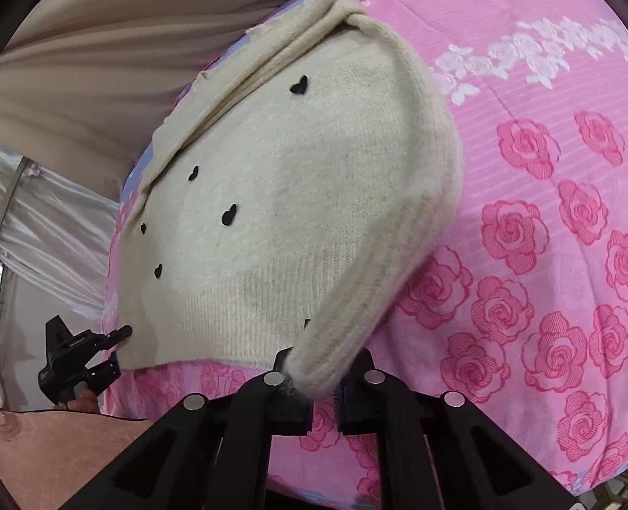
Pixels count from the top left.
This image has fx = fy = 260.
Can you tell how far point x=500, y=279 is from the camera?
9.1cm
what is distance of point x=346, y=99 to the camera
15.4cm
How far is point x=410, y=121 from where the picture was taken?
11.6cm
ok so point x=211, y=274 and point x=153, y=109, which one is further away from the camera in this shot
point x=153, y=109
